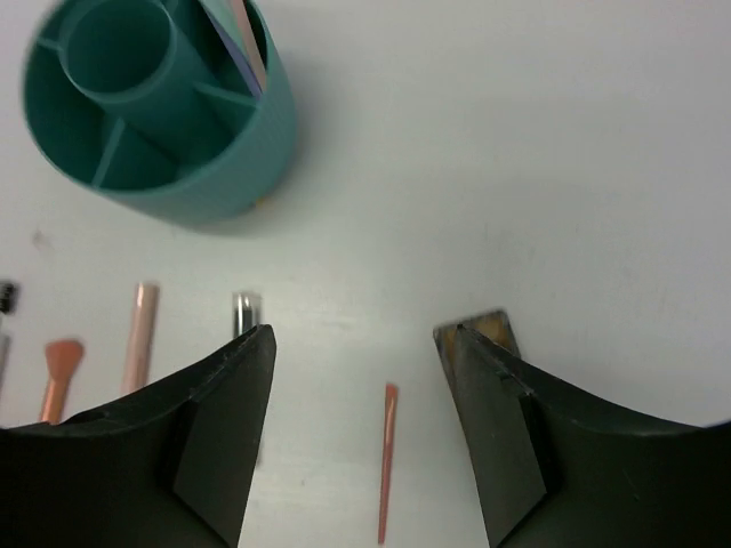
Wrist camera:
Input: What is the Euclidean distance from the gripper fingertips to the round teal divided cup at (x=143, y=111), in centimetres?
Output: 18.3 cm
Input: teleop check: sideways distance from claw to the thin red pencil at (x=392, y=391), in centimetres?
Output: 2.1 cm right
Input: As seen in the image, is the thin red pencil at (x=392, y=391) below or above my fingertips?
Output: Below
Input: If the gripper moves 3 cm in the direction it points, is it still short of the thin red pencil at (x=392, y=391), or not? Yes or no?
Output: Yes
